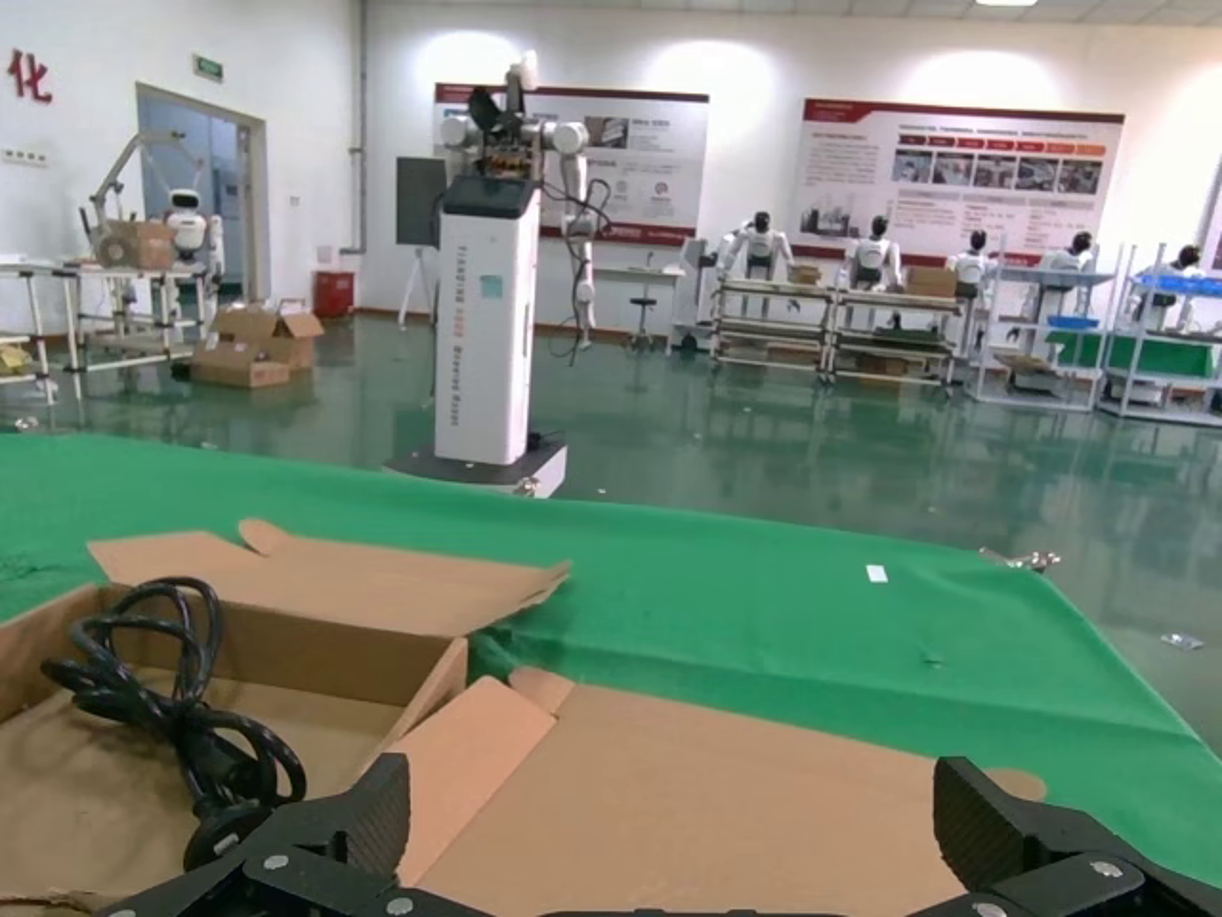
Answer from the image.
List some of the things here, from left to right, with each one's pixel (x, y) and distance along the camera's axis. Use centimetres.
metal rack: [27, 272], 382.7 cm
metal rack: [140, 341], 476.7 cm
brown cardboard box: [144, 245], 421.6 cm
brown cardboard box: [233, 363], 466.0 cm
black power cable: [235, 770], 33.7 cm
red box: [335, 291], 688.2 cm
brown cardboard box: [337, 648], 45.1 cm
white mobile robot: [501, 163], 256.0 cm
brown cardboard box: [543, 793], 37.2 cm
wall poster board: [648, 148], 657.6 cm
humanoid robot: [762, 243], 642.3 cm
metal rack: [762, 342], 647.8 cm
brown cardboard box: [921, 281], 610.2 cm
metal rack: [923, 348], 605.6 cm
wall poster board: [940, 174], 628.8 cm
metal rack: [1074, 388], 586.2 cm
humanoid robot: [1154, 308], 544.8 cm

